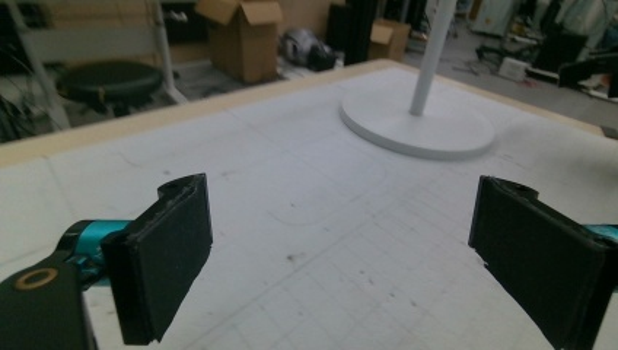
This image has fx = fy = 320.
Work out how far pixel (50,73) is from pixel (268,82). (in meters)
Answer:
I'd say 1.25 meters.
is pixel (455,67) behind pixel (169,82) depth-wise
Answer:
Yep
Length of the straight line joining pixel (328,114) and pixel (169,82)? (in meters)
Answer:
The distance is about 1.69 meters.
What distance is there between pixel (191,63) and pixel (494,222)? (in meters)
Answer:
My estimate is 2.77 meters.
